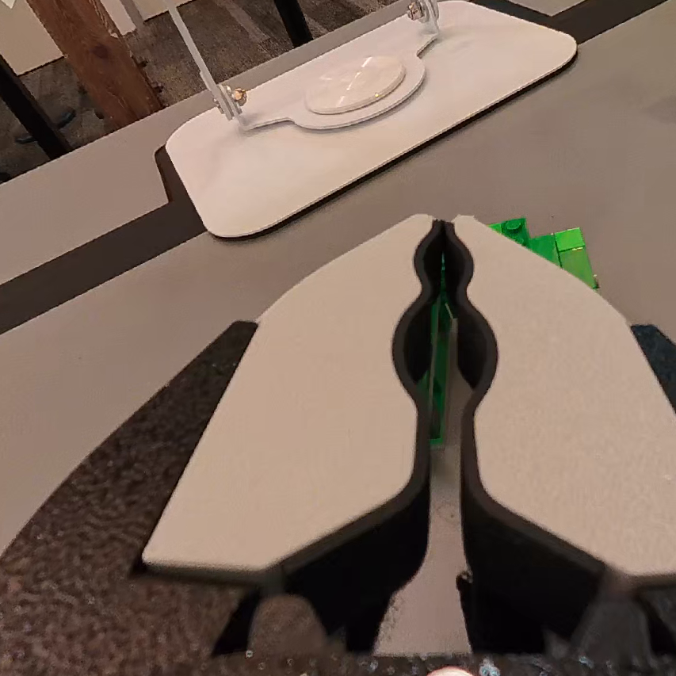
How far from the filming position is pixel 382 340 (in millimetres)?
94

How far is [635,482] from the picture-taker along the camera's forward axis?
0.070 m

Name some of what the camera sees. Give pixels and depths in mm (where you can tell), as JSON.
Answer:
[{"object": "small green lego assembly", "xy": [548, 252]}, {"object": "white stand", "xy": [366, 116], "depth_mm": 338}]

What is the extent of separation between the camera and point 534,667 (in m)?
0.053

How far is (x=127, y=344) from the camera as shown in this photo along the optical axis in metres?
0.291

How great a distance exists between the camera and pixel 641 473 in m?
0.071

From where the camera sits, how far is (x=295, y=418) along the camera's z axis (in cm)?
8.4

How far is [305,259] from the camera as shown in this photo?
0.939 ft
